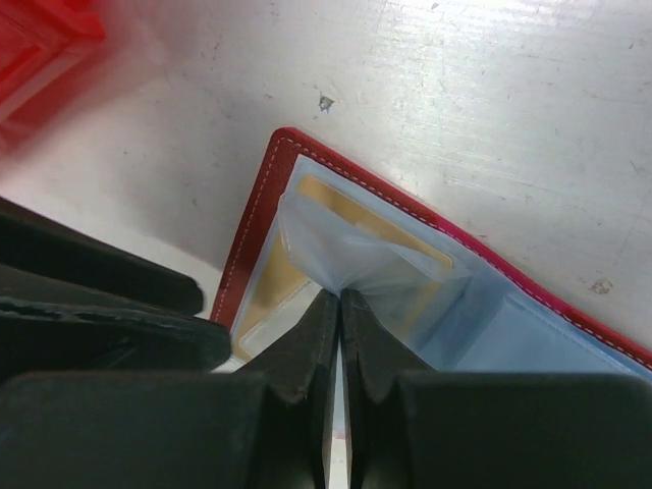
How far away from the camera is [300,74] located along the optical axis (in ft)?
0.441

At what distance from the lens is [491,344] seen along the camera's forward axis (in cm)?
13.0

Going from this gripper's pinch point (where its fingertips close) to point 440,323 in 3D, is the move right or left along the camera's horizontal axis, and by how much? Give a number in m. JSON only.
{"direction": "right", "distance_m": 0.032}

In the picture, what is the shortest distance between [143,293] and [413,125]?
0.337 ft

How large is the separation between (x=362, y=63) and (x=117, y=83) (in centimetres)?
9.9

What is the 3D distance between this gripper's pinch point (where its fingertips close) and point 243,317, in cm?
5.0

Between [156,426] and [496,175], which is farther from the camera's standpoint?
[496,175]

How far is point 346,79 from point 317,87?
10mm

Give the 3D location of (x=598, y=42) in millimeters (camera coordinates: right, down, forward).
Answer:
(63, -47, 97)

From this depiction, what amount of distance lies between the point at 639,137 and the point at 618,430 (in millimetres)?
96

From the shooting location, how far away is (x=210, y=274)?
18.4 cm

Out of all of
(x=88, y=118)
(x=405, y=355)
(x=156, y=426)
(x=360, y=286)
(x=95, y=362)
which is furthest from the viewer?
(x=88, y=118)

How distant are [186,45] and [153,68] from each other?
0.060 ft

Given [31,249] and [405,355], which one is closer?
[405,355]

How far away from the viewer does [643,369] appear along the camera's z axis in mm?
116

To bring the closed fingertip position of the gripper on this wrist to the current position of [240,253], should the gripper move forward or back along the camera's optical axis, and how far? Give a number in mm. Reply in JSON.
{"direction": "forward", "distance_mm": 22}

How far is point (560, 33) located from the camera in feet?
0.329

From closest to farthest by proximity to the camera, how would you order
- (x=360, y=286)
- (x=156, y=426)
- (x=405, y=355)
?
(x=156, y=426), (x=405, y=355), (x=360, y=286)

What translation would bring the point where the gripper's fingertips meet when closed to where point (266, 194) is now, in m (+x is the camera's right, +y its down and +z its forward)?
(-0.025, -0.036, 0.006)

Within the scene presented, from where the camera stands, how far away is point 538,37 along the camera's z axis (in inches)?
4.04

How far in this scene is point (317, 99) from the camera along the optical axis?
13.5cm

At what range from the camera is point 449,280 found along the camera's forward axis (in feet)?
0.433

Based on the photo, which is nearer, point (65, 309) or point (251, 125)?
point (65, 309)

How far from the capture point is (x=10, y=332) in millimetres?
96

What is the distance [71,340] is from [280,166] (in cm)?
7.9

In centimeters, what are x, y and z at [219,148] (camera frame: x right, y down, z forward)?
(-3.7, -3.4, 15.8)

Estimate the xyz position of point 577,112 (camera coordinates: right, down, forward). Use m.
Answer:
(0.062, -0.032, 0.104)
